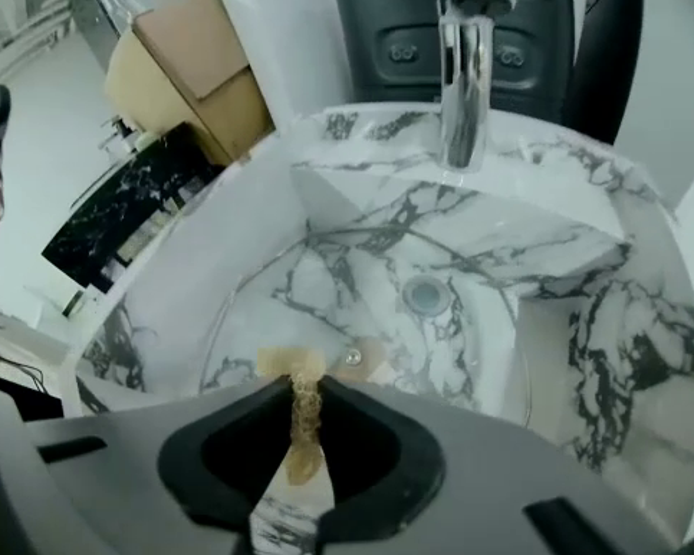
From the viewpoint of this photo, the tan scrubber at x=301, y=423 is 0.098m away.
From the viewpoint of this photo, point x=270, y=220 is 0.258m away.
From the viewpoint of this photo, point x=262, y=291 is 0.284m away.
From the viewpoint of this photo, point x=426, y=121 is 0.211m away.
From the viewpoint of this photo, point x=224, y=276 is 0.219m away.
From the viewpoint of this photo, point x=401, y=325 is 0.255m away.
